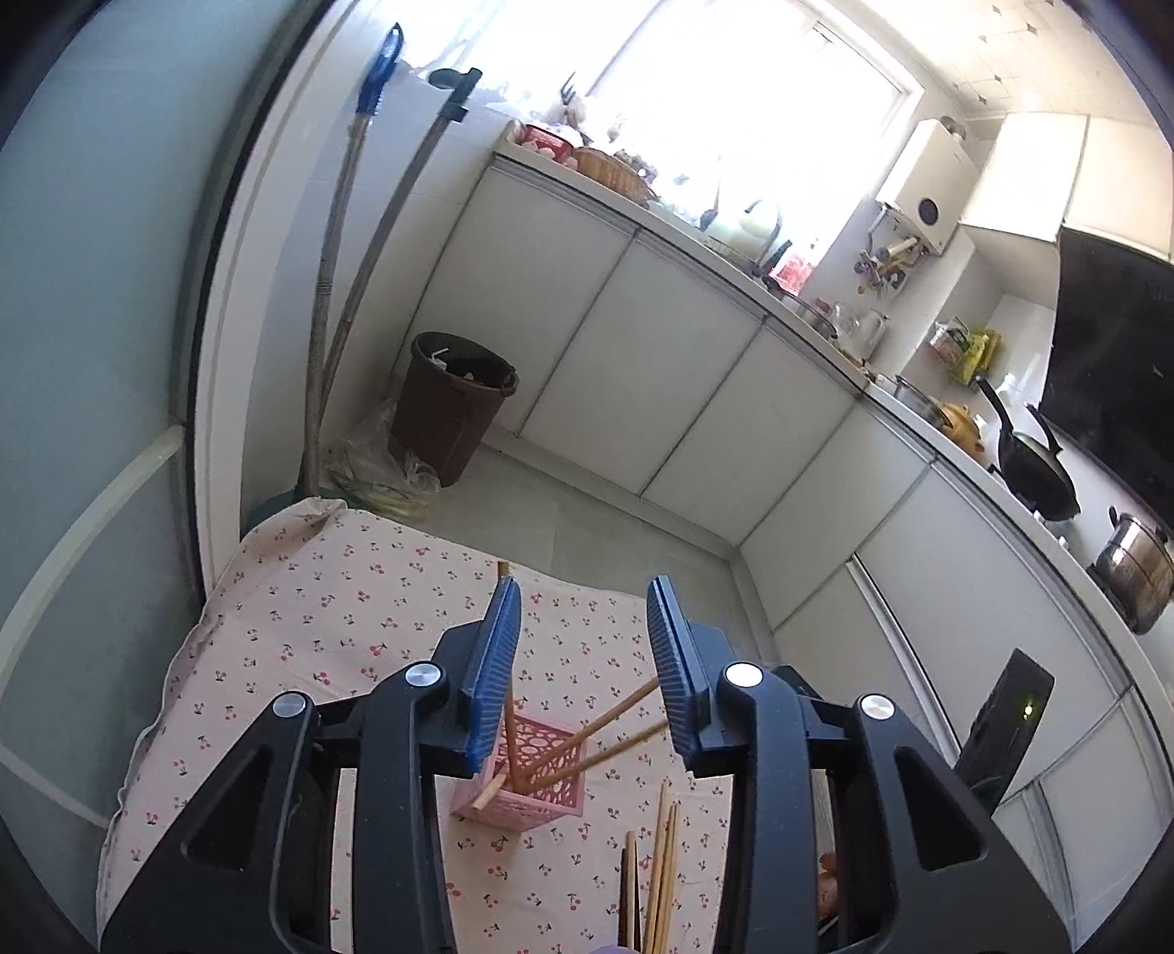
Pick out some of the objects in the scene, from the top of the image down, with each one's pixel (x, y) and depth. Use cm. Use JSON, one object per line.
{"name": "red bowl", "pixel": [562, 148], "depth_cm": 93.7}
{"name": "wicker basket", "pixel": [610, 172], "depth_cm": 97.6}
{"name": "brown trash can", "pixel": [454, 387], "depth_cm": 87.7}
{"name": "stainless steel pot", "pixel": [924, 405], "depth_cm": 103.2}
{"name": "clear plastic bag", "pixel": [363, 471], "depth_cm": 89.4}
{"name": "pink plastic basket", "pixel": [508, 809], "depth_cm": 26.9}

